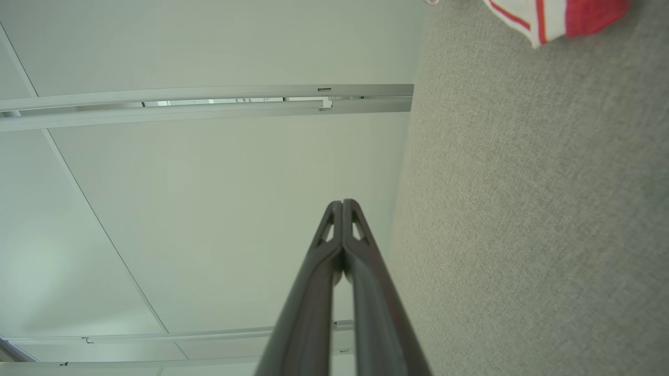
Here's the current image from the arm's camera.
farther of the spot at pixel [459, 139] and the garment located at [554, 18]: spot at pixel [459, 139]
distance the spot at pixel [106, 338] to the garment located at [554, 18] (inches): 64.5
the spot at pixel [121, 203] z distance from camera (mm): 763
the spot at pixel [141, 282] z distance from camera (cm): 92.7
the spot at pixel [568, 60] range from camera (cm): 12.3
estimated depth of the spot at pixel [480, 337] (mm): 207
